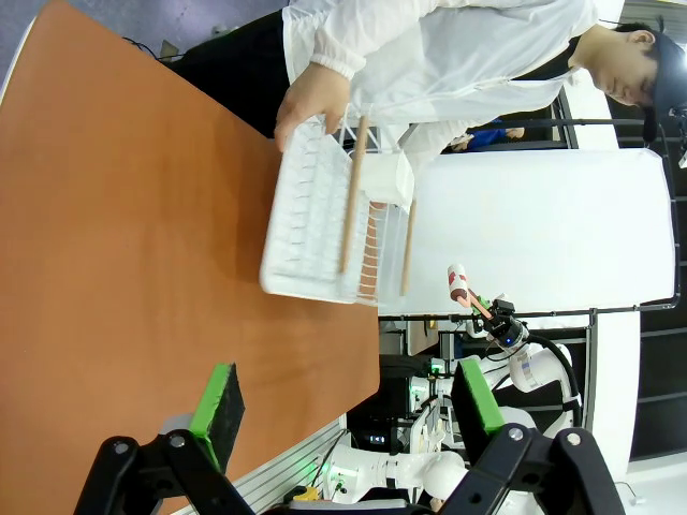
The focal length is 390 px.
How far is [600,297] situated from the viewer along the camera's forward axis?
1.881m

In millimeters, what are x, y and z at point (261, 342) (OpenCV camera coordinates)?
(-137, 133, 632)

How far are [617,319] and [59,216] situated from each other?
3331 millimetres

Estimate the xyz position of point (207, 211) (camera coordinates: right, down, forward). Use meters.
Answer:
(-0.195, -0.074, 0.536)

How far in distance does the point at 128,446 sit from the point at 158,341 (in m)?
0.374

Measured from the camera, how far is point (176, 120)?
481mm

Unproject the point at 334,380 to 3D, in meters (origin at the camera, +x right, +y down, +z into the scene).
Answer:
(-0.021, 0.277, 0.894)

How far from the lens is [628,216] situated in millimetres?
1842

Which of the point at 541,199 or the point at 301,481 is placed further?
the point at 541,199

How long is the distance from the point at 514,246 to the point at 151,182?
78.28 inches

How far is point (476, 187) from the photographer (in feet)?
6.824

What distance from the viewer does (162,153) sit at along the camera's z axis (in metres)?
0.453

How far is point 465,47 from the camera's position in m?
0.607

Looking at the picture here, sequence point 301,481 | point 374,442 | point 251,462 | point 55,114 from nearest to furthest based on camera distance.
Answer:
point 55,114 → point 251,462 → point 301,481 → point 374,442

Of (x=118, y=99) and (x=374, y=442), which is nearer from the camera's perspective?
(x=118, y=99)

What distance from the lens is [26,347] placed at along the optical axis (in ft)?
0.856

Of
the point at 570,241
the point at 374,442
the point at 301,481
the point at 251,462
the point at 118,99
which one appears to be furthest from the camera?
the point at 570,241

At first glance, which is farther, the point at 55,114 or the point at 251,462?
the point at 251,462

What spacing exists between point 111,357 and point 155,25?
5.235 feet

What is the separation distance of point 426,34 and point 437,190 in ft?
5.156

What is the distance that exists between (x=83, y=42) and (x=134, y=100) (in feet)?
0.349

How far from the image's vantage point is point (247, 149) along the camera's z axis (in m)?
0.645

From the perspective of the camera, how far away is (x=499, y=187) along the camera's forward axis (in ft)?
6.695
